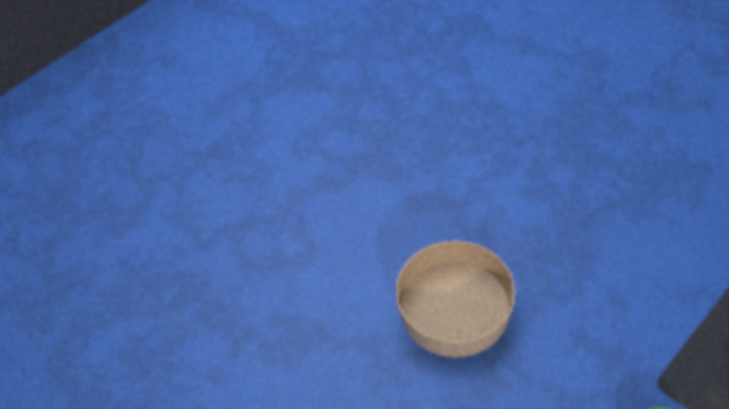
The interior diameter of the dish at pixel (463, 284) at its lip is 99 mm.
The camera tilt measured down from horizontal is 52 degrees.
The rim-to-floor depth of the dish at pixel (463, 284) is 29 mm.
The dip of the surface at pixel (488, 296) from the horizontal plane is 0 degrees.
